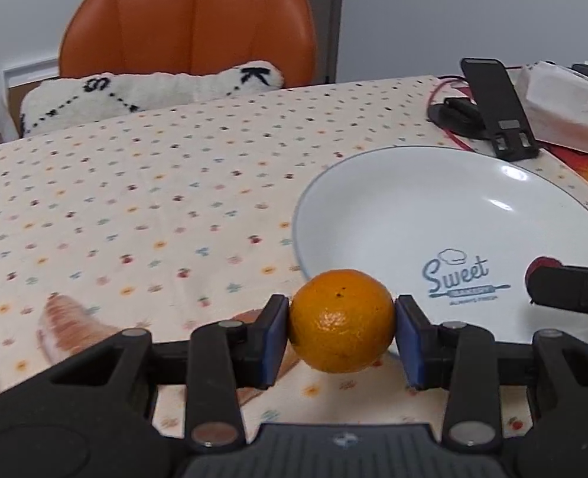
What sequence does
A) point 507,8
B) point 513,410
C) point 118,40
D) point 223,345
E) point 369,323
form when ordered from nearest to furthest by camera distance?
point 223,345 < point 369,323 < point 513,410 < point 118,40 < point 507,8

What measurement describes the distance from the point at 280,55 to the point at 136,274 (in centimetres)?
51.5

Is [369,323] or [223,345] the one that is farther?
[369,323]

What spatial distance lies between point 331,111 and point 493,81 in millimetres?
176

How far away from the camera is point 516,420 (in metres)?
0.186

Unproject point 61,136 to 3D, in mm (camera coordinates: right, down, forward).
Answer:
(-250, -102, 414)

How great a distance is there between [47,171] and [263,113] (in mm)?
230

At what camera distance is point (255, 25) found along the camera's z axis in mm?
683

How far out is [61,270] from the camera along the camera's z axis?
26.5cm

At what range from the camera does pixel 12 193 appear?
0.332 metres

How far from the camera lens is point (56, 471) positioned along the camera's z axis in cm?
5.0

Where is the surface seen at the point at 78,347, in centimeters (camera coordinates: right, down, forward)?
(-10.8, 5.5, 19.6)

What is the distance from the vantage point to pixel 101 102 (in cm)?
63.9

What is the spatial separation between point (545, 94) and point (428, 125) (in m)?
0.132

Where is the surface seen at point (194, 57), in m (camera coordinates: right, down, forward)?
(-0.188, -0.326, 0.743)

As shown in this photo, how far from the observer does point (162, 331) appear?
0.232 m

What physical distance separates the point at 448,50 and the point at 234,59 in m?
0.737

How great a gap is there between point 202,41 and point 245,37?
8.8cm

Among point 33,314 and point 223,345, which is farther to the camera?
point 33,314

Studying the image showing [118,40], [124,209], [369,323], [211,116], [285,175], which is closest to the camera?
[369,323]

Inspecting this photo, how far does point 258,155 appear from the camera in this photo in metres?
0.379

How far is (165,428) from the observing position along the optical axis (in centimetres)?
18.8

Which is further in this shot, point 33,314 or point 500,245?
point 500,245
